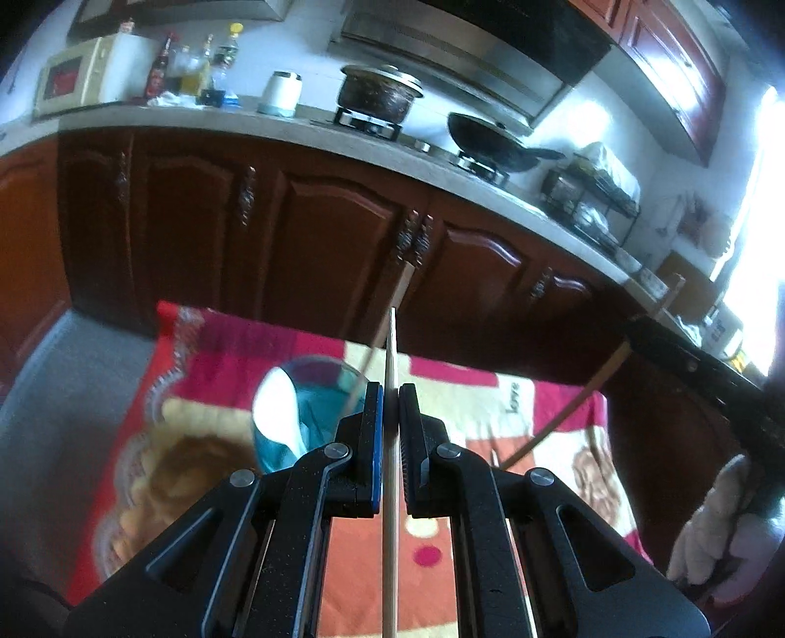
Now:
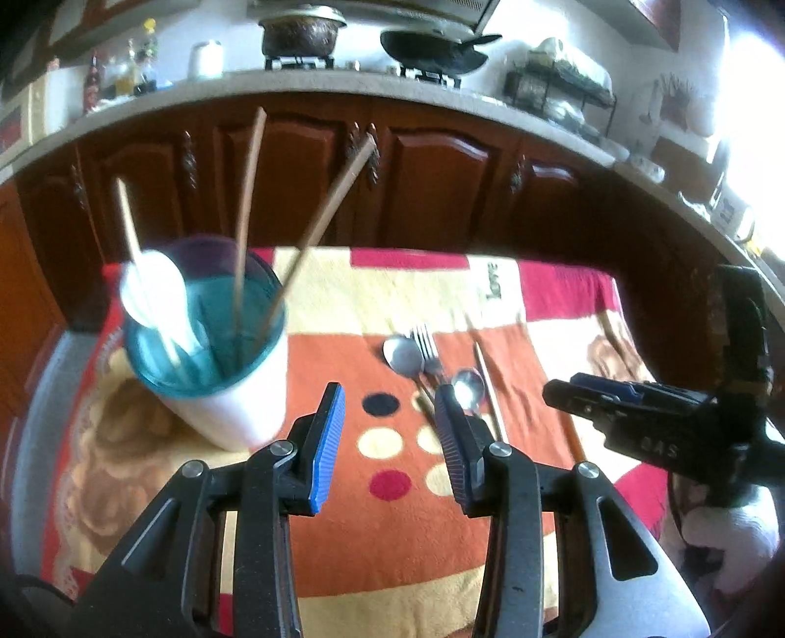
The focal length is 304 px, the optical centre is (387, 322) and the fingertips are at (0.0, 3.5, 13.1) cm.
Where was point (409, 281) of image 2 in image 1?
[451, 393]
